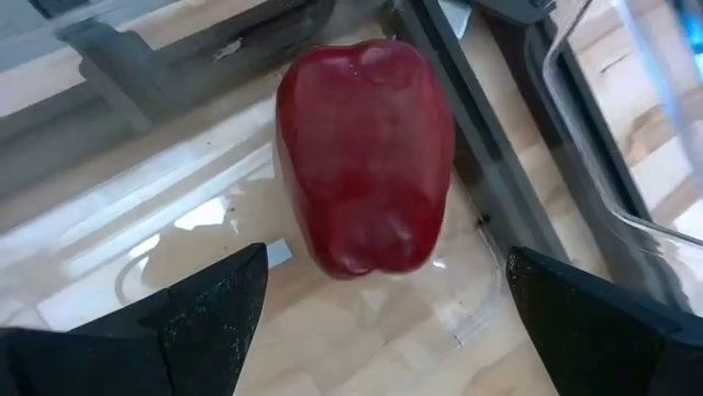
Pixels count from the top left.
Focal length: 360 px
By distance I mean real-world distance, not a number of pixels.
Between the spot at x=229, y=262 and the spot at x=120, y=19, the distance is 11.6 centimeters.
Between the spot at x=356, y=354 and the spot at x=167, y=78, the distance is 14.7 centimeters.
Between the spot at x=603, y=97 and the spot at x=627, y=234, the distance is 7.5 centimeters.
From the lens, the spot at x=627, y=234 is about 18.9 centimeters away.
